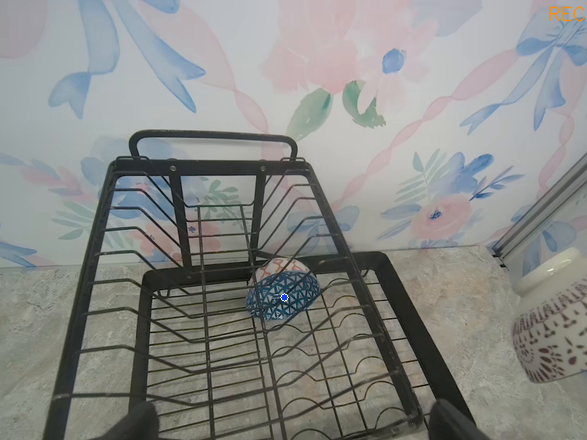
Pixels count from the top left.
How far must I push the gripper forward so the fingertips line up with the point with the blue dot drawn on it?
0.274 meters
